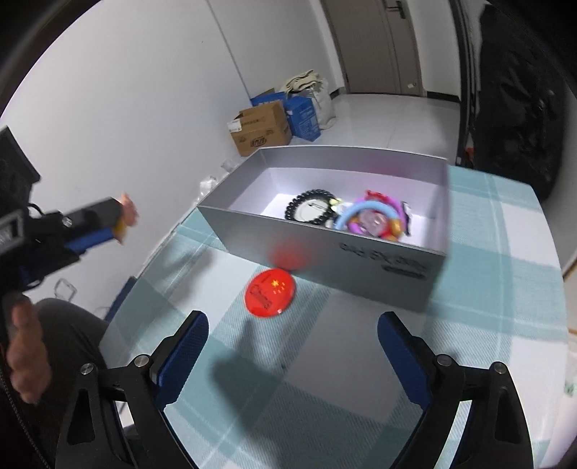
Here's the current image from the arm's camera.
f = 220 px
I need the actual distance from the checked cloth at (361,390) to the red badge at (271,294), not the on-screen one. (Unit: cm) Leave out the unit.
9.3
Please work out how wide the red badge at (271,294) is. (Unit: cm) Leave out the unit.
4.3
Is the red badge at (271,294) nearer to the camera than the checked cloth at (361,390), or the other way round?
checked cloth
